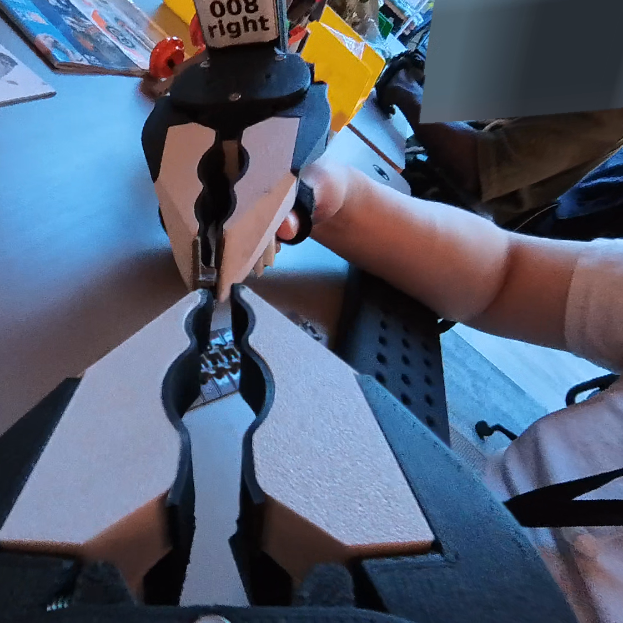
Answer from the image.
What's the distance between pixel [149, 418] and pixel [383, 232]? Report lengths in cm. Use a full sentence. distance from pixel [149, 418] to pixel [383, 232] is roughly 32.4 cm
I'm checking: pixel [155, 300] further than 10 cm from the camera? Yes.
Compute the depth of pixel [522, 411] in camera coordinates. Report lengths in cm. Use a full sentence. The distance from the camera to pixel [522, 411] is 256.9 cm.
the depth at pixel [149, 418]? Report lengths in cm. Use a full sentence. The range from the camera to pixel [149, 418] is 8.0 cm.
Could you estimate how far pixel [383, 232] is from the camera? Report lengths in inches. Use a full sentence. Along the camera's viewing axis, pixel [383, 232] is 15.0 in out.
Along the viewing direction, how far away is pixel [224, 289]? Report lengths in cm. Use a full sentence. The depth of pixel [224, 289] is 16.4 cm.
